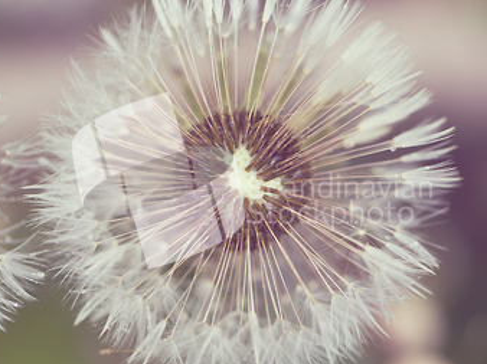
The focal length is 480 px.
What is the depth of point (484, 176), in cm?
5.0
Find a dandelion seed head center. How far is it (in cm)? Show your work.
Position in the image: (258, 170)
Opposite edges: (232, 112), (284, 232)
Span in the image = sqrt((284 - 232)^2 + (232 - 112)^2) = 131 px
Physical span: about 1.2 cm
Distance from the camera = focal length * physical span / span in the image = 480 * 1.2 / 131 = 4.4 cm
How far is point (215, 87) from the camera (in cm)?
4.5
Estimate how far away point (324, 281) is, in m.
0.044
